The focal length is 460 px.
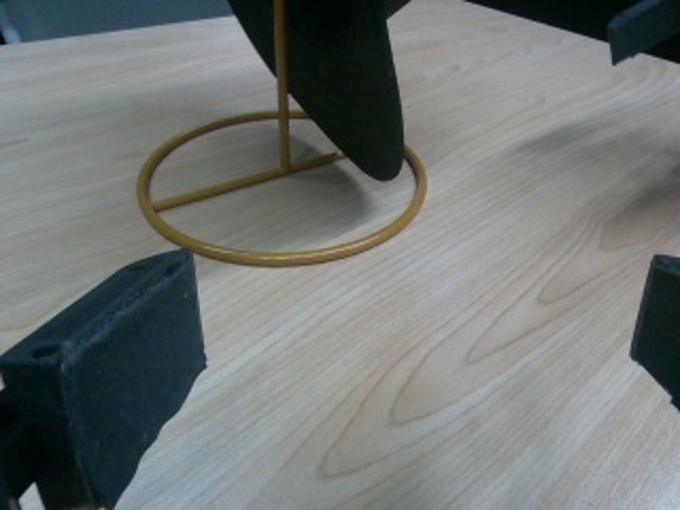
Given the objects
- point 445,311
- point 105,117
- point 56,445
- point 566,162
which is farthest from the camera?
point 105,117

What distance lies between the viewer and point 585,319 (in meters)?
0.189

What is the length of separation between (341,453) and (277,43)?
0.616 feet

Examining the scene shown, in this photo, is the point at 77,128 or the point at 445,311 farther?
the point at 77,128

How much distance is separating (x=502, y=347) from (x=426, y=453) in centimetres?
5.6

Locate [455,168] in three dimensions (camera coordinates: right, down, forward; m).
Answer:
(0.072, -0.054, 0.283)

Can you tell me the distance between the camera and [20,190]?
0.837 feet

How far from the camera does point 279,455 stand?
14.6 centimetres

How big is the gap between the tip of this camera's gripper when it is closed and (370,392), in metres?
0.065

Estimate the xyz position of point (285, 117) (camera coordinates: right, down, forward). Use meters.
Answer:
(-0.029, -0.074, 0.252)

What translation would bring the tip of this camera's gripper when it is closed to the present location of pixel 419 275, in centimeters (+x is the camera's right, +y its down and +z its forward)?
(1.8, 0.2, 9.6)

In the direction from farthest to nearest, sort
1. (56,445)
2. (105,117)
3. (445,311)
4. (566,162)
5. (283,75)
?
1. (105,117)
2. (566,162)
3. (283,75)
4. (445,311)
5. (56,445)

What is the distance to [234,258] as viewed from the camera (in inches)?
8.39

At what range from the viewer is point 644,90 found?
401 millimetres

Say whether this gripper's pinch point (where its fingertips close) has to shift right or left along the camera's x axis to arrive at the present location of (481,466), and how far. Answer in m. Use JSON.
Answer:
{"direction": "right", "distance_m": 0.027}

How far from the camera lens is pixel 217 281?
20.4cm

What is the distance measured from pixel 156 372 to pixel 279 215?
16.5 centimetres

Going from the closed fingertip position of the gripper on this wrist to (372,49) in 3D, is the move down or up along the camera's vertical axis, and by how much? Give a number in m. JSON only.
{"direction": "up", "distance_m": 0.086}

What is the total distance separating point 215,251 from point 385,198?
0.316 feet

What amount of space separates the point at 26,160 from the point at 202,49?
21.4cm

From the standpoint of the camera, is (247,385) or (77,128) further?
(77,128)

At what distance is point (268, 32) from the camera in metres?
0.251

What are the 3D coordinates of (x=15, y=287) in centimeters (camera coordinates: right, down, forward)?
(-13.4, 1.4, 20.0)

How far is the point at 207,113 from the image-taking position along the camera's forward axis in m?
0.334

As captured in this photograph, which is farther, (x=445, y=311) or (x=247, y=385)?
(x=445, y=311)

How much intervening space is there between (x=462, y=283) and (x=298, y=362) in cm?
8.2

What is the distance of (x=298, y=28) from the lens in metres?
0.224
